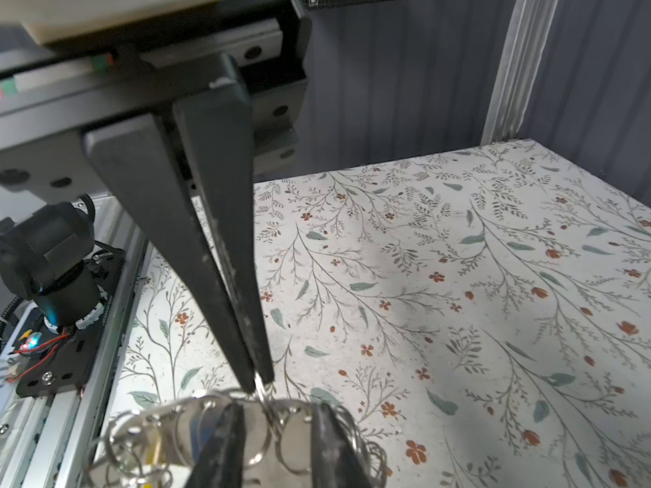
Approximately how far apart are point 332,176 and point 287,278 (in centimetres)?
25.6

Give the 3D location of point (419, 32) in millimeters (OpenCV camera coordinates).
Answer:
(163, -356, 623)

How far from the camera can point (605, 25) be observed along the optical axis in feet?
1.844

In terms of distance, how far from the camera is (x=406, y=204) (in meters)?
0.562

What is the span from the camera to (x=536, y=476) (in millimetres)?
292

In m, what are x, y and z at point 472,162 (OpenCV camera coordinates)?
(0.258, -0.140, 0.653)

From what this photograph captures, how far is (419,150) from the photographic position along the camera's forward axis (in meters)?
0.767

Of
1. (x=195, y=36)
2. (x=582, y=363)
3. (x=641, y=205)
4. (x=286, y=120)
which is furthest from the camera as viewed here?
(x=641, y=205)

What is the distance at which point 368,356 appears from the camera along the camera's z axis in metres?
0.363

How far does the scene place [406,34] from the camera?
61.8 centimetres

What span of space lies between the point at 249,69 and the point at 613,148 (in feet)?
2.215

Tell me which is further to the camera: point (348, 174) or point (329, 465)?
point (348, 174)

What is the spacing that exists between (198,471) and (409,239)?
17.82 inches

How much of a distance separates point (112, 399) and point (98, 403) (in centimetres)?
1.4

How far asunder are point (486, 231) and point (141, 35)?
1.646 ft

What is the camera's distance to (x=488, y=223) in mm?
521

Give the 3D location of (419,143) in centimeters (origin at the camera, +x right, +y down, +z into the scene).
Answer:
(19.3, -20.4, 75.7)

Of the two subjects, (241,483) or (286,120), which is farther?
(286,120)

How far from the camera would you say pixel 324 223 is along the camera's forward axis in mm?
530

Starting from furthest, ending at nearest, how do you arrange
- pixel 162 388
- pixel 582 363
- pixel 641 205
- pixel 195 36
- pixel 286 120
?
pixel 641 205 → pixel 582 363 → pixel 162 388 → pixel 286 120 → pixel 195 36

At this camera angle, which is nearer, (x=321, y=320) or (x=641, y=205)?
(x=321, y=320)

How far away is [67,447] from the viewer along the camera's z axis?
11.41 inches

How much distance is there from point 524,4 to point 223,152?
30.05 inches
